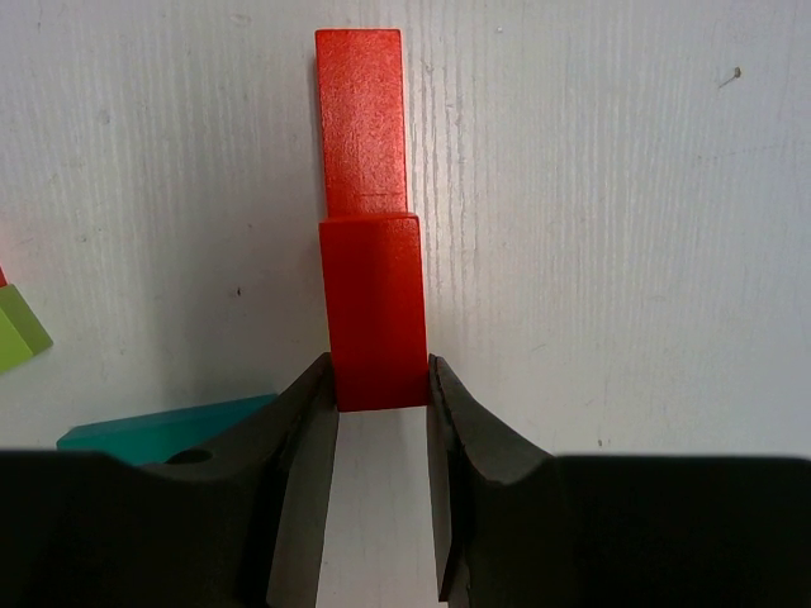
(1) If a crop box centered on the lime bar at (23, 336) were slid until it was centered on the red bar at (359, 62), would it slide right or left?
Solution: right
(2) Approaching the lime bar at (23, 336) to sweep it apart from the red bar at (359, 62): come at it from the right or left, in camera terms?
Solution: right
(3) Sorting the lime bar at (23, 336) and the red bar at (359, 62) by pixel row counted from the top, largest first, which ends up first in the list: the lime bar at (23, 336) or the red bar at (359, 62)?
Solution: the lime bar
